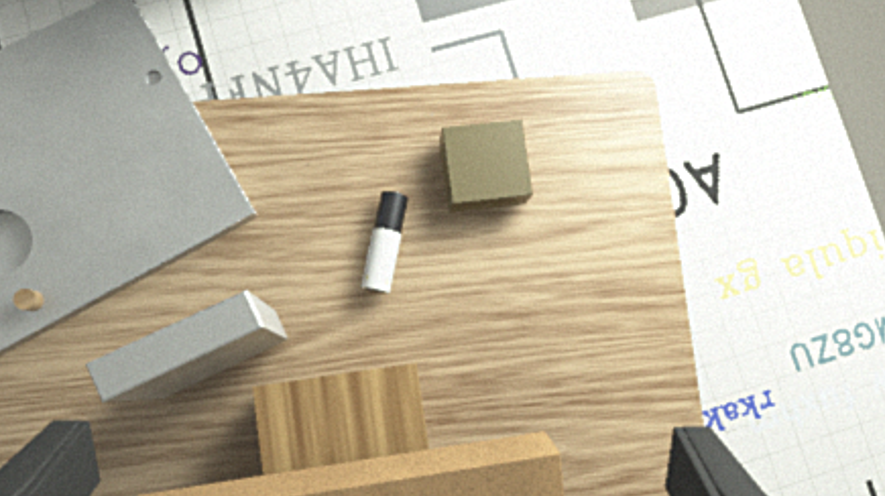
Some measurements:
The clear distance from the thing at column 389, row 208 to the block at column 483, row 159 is 20 millimetres.
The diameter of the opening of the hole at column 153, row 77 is 8 millimetres.
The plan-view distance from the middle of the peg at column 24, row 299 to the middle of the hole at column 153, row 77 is 124 millimetres.
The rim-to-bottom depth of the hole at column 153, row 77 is 4 millimetres.
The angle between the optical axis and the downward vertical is 11°.
